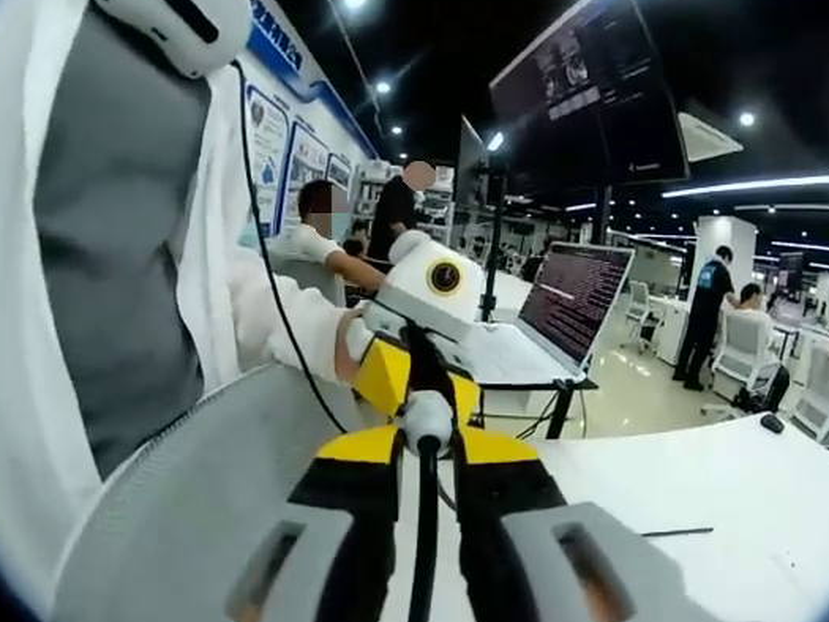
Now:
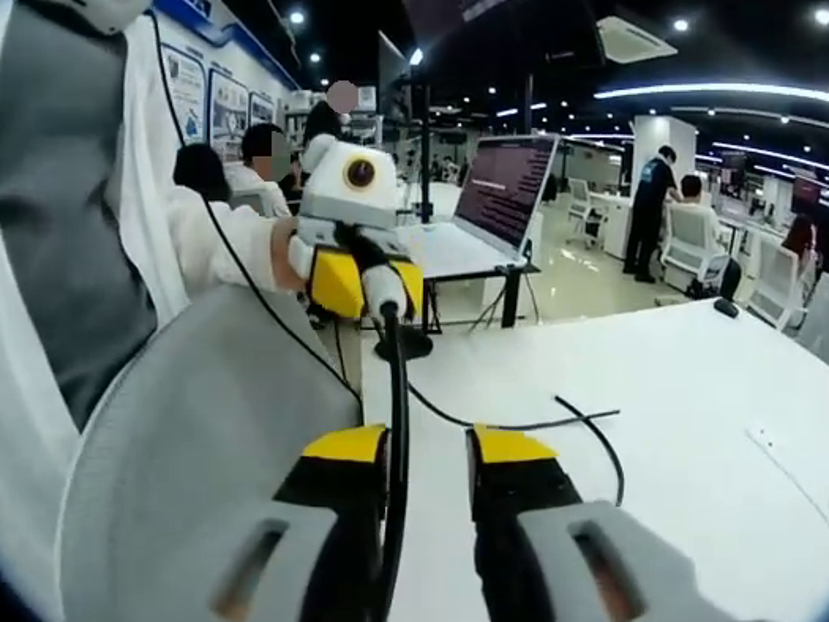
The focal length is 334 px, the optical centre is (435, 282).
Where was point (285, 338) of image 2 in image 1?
[331, 426]
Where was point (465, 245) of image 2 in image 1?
[525, 352]
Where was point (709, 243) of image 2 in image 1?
[761, 351]
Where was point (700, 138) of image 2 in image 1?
[759, 237]
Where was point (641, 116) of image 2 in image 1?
[705, 216]
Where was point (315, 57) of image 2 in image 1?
[396, 129]
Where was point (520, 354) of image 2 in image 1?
[563, 470]
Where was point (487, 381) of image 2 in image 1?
hidden
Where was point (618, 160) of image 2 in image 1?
[679, 261]
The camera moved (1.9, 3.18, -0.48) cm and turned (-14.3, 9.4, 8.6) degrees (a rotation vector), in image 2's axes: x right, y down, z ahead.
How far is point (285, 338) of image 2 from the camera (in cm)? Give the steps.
Same point in image 1: (331, 426)
Lens distortion: too large to triangulate
Depth by eye ≈ 34.9 cm
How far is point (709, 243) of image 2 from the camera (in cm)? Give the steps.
Same point in image 1: (761, 351)
Lens distortion: too large to triangulate
Depth by eye ≈ 186.9 cm
